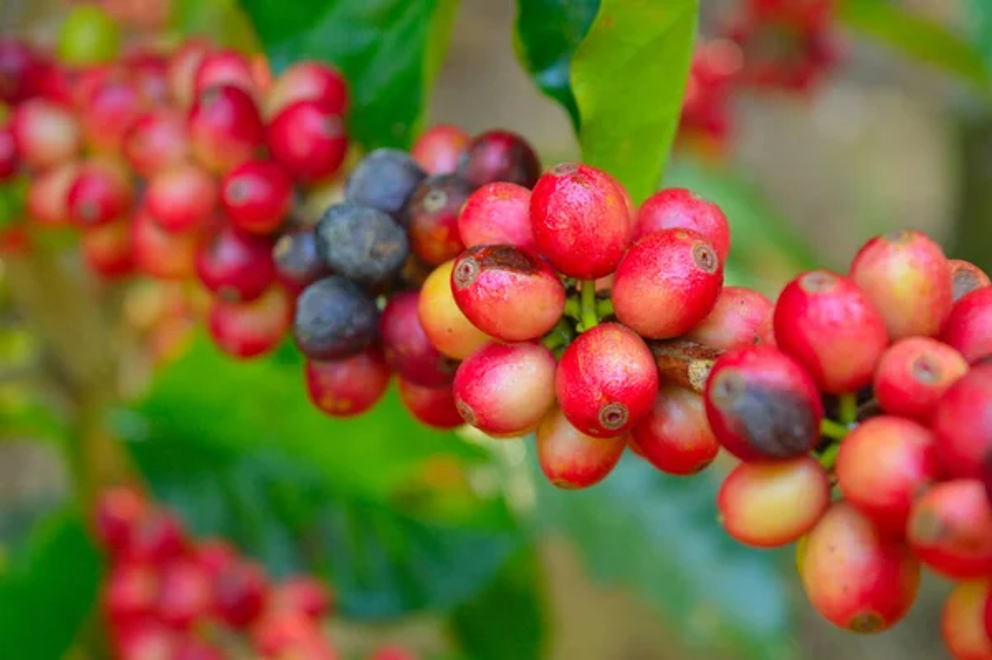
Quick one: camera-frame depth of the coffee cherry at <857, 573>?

18.9 centimeters

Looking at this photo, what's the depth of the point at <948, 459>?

17.6 centimeters

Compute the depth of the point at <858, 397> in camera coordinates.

19.9 centimeters

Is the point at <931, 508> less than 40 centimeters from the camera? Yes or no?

yes

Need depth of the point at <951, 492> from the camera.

17.5 centimeters

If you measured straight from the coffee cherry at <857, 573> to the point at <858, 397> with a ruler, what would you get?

2.2 centimeters

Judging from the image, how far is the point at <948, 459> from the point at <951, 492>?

0.4 centimeters

